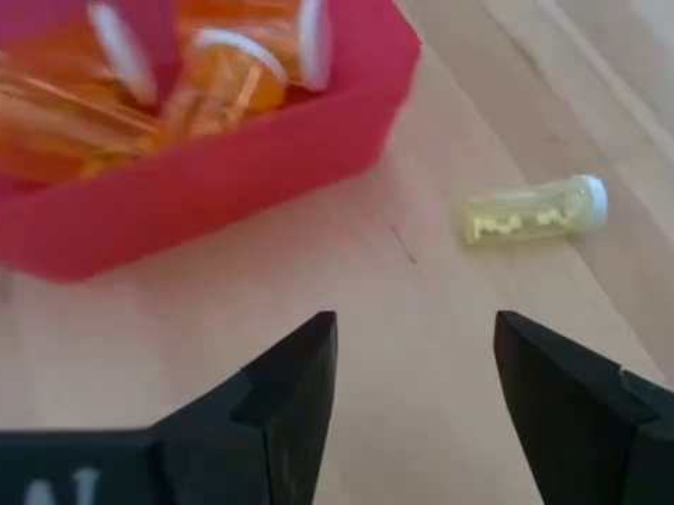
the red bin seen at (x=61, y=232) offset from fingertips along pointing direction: 2 inches
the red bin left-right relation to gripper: left
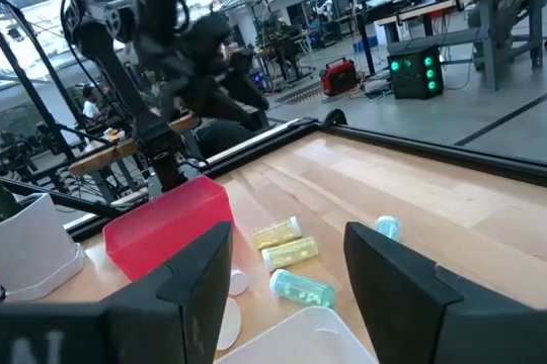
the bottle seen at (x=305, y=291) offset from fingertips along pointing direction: 6 inches
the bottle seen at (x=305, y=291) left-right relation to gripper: right
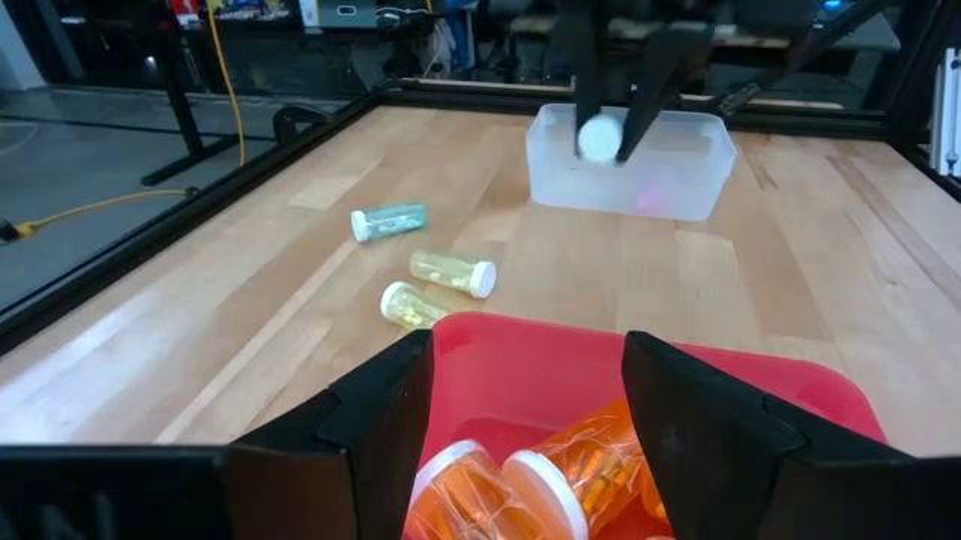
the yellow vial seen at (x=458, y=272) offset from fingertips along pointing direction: 9 inches
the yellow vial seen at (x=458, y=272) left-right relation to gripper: left
